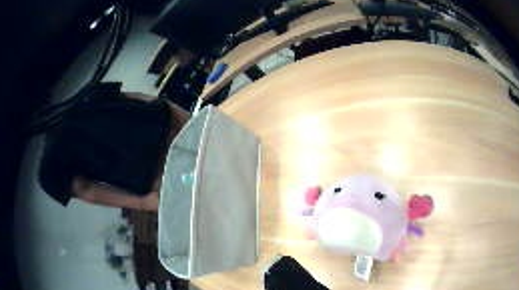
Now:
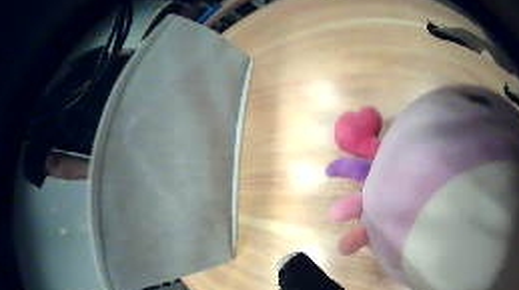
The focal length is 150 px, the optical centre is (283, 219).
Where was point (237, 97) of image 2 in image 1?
[256, 169]
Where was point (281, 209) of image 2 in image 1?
[284, 231]
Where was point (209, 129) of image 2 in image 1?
[244, 191]
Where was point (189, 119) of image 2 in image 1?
[235, 186]
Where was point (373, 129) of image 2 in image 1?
[317, 196]
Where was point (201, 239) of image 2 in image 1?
[241, 249]
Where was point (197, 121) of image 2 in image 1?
[239, 187]
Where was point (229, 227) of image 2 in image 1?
[254, 243]
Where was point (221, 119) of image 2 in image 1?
[249, 184]
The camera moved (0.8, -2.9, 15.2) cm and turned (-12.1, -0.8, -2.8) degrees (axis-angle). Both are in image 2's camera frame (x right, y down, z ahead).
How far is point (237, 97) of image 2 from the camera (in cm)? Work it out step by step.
Same point in image 1: (256, 169)
Lens distortion: too large to triangulate
Depth by eye ~ 15.7 cm
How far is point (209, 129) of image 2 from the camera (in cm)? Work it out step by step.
Same point in image 1: (244, 191)
Lens distortion: too large to triangulate
Depth by eye ~ 13.7 cm
